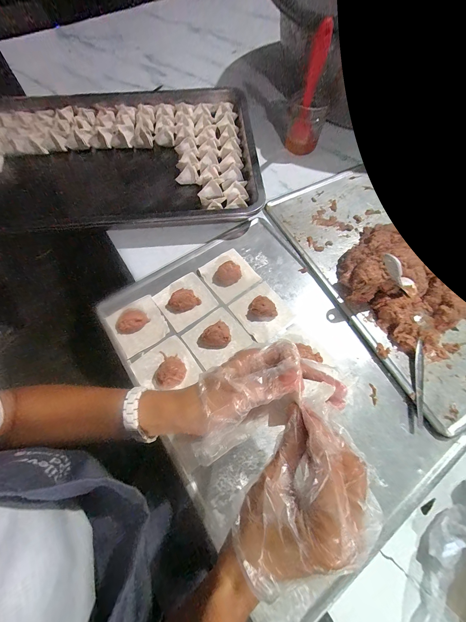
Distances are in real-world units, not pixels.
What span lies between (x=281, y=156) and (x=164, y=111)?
0.887 feet

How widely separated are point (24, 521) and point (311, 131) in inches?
25.95

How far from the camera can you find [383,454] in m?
0.297

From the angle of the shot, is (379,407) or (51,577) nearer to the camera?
(51,577)

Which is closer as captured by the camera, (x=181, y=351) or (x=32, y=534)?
(x=32, y=534)

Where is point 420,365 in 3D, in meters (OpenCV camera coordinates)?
(0.258, 0.076, 0.327)

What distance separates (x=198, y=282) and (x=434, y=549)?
42.7 cm

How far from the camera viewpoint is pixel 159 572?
0.864ft

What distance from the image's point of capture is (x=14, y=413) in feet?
0.781

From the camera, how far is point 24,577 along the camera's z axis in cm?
15.2

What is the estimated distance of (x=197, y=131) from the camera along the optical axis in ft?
1.667

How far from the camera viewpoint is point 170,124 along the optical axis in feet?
1.675

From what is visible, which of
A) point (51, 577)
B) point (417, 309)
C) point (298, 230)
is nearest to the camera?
point (51, 577)

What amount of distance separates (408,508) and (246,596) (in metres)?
0.230

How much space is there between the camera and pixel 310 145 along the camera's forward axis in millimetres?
499

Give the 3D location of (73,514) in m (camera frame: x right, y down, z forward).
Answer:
(-0.135, 0.173, 0.201)

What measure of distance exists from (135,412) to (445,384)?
0.399 m

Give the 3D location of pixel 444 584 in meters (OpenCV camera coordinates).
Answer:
(0.215, 0.278, 0.242)

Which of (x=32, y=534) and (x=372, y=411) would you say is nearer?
(x=32, y=534)

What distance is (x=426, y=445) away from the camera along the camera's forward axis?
30.0 centimetres

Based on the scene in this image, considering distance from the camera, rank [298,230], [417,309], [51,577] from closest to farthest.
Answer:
[51,577] → [417,309] → [298,230]

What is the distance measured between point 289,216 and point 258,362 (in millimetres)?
333

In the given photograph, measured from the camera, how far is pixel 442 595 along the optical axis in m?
0.237
